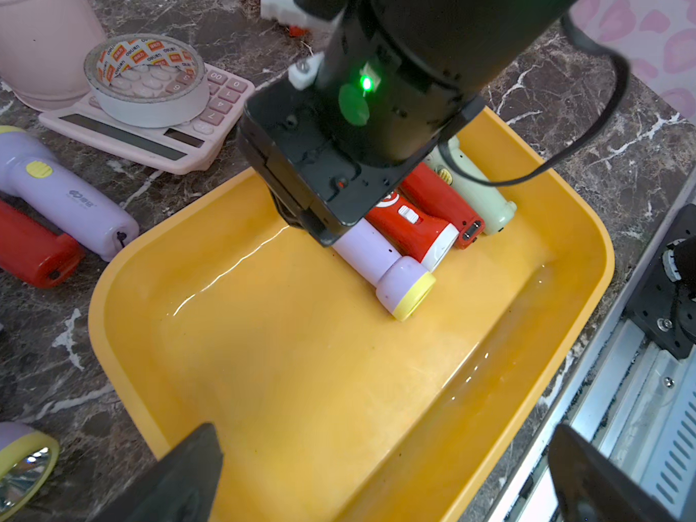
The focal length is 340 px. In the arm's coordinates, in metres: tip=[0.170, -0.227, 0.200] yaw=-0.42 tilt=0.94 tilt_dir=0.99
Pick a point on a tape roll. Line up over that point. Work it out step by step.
Tape roll: pixel (147, 100)
Where the gripper would land: (331, 429)
Offset right in the image ≈ -0.171 m
Offset up in the image ≈ 0.228 m
Image right, in the arm's axes = (cos(yaw), sin(yaw)) = (cos(-0.42), sin(-0.42)) = (0.913, -0.408)
Image up, in the arm's axes = (-sin(yaw), cos(yaw)) = (0.408, 0.913)
Move = offset right × image right + offset up × image up = -0.171 × (0.913, -0.408) + 0.228 × (0.408, 0.913) = (-0.063, 0.278) m
Goal = tip + move = (0.170, -0.227) + (-0.063, 0.278) = (0.107, 0.051) m
Distance to move = √((-0.063)² + 0.278²) = 0.285 m
Lined up before the move (within 0.02 m)? 0.285 ≥ 0.02, so no
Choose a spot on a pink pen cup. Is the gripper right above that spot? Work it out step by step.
Pink pen cup: pixel (18, 12)
Where the gripper would land: (331, 429)
Offset right in the image ≈ -0.247 m
Offset up in the image ≈ 0.251 m
Image right, in the arm's axes = (cos(yaw), sin(yaw)) = (cos(-0.42), sin(-0.42)) = (0.913, -0.408)
Image up, in the arm's axes = (-sin(yaw), cos(yaw)) = (0.408, 0.913)
Move = offset right × image right + offset up × image up = -0.247 × (0.913, -0.408) + 0.251 × (0.408, 0.913) = (-0.123, 0.330) m
Goal = tip + move = (0.170, -0.227) + (-0.123, 0.330) = (0.047, 0.103) m
Distance to move = √((-0.123)² + 0.330²) = 0.352 m
Lined up (within 0.02 m)? 0.352 ≥ 0.02, so no
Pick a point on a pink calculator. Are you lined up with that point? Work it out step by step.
Pink calculator: pixel (181, 149)
Where the gripper would land: (331, 429)
Offset right in the image ≈ -0.145 m
Offset up in the image ≈ 0.202 m
Image right, in the arm's axes = (cos(yaw), sin(yaw)) = (cos(-0.42), sin(-0.42)) = (0.913, -0.408)
Image up, in the arm's axes = (-sin(yaw), cos(yaw)) = (0.408, 0.913)
Move = offset right × image right + offset up × image up = -0.145 × (0.913, -0.408) + 0.202 × (0.408, 0.913) = (-0.050, 0.244) m
Goal = tip + move = (0.170, -0.227) + (-0.050, 0.244) = (0.120, 0.017) m
Distance to move = √((-0.050)² + 0.244²) = 0.249 m
Lined up (within 0.02 m)? 0.249 ≥ 0.02, so no
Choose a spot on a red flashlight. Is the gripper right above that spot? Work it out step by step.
Red flashlight: pixel (35, 244)
Where the gripper would land: (331, 429)
Offset right in the image ≈ -0.219 m
Offset up in the image ≈ 0.111 m
Image right, in the arm's axes = (cos(yaw), sin(yaw)) = (cos(-0.42), sin(-0.42)) = (0.913, -0.408)
Image up, in the arm's axes = (-sin(yaw), cos(yaw)) = (0.408, 0.913)
Move = offset right × image right + offset up × image up = -0.219 × (0.913, -0.408) + 0.111 × (0.408, 0.913) = (-0.155, 0.191) m
Goal = tip + move = (0.170, -0.227) + (-0.155, 0.191) = (0.015, -0.036) m
Distance to move = √((-0.155)² + 0.191²) = 0.246 m
Lined up (within 0.02 m)? 0.246 ≥ 0.02, so no
